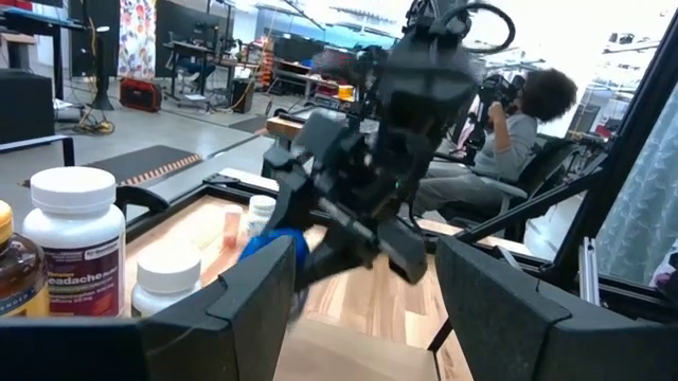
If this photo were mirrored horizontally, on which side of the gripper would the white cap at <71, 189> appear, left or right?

Right

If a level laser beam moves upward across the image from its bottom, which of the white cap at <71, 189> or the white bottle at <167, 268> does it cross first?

The white bottle

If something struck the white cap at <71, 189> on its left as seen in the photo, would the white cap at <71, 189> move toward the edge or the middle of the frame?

The middle

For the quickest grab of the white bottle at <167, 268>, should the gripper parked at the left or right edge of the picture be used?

Left

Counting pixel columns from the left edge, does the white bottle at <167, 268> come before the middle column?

Yes

